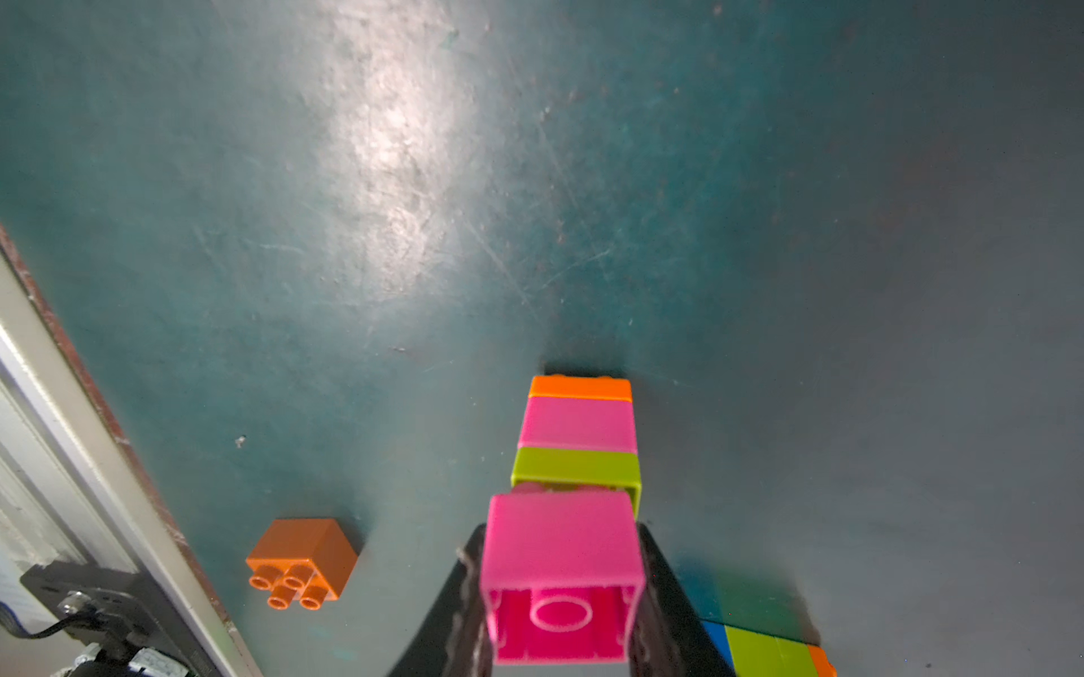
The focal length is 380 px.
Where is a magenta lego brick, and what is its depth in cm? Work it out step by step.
Position in the image: (562, 421)
Endpoints: (523, 421), (634, 427)
Span in the image = sqrt((634 - 523)^2 + (427 - 421)^2) = 111 px
Real span: about 3.1 cm
Depth = focal length * real span / span in the image = 380 * 3.1 / 111 = 10.6 cm
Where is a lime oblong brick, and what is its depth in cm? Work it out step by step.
Position in the image: (562, 469)
Endpoints: (516, 457), (641, 486)
Span in the image = sqrt((641 - 516)^2 + (486 - 457)^2) = 128 px
Real span: about 3.1 cm
Depth = focal length * real span / span in the image = 380 * 3.1 / 128 = 9.2 cm
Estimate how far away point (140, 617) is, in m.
0.249
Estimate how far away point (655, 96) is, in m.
0.091
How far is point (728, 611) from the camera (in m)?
0.195
